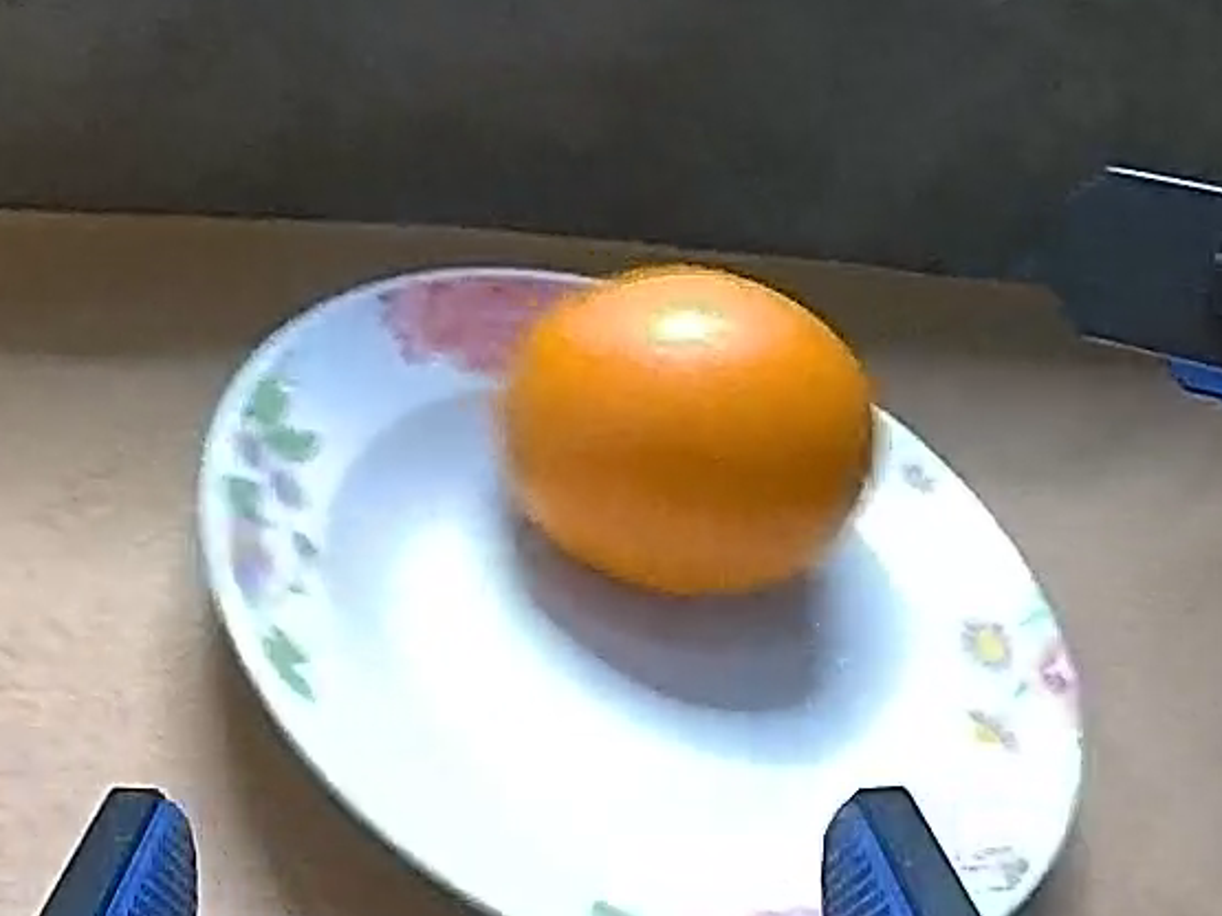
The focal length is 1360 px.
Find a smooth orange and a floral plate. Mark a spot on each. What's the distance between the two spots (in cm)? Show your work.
Smooth orange: at (690, 428), depth ≈ 25.2 cm
Floral plate: at (628, 776), depth ≈ 24.3 cm
Difference across the image ≈ 6.5 cm
Depth difference = 25.2 - 24.3 = 0.9 cm
Distance = sqrt(difference across the image^2 + depth difference^2) = sqrt(6.5^2 + 0.9^2) = 6.6 cm
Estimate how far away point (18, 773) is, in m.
0.209
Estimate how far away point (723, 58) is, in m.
0.330
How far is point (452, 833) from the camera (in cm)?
20.2
